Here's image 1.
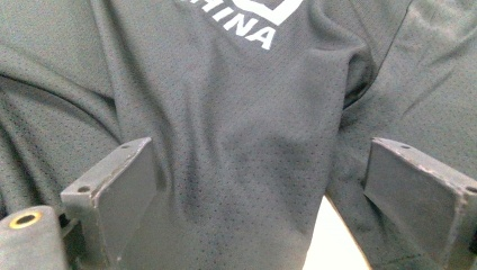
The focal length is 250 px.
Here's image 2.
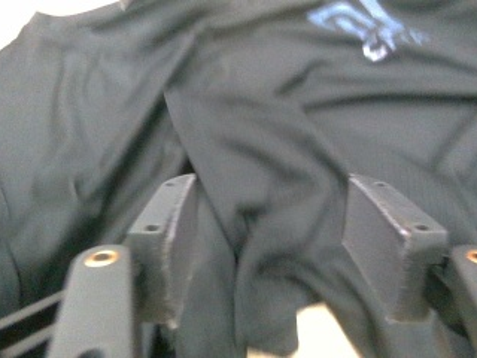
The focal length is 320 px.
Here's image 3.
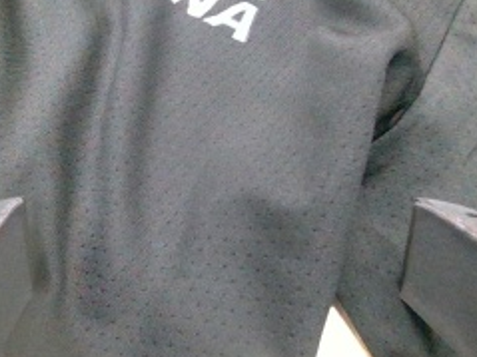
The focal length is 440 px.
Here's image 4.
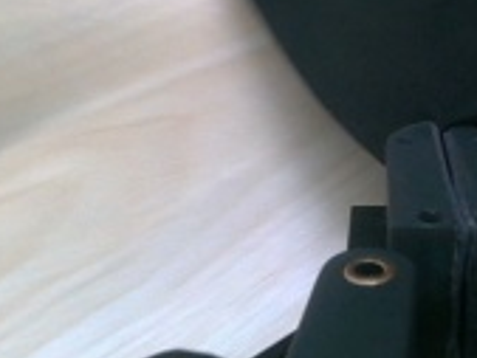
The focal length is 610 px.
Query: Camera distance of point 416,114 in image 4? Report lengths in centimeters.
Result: 14.7
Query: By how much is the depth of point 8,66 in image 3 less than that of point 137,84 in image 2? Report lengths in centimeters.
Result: 9.4
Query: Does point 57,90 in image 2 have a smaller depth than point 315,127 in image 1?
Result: no
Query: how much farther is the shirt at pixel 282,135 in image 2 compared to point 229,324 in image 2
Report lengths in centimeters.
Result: 4.6
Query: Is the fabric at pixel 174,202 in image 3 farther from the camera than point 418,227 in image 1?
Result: yes
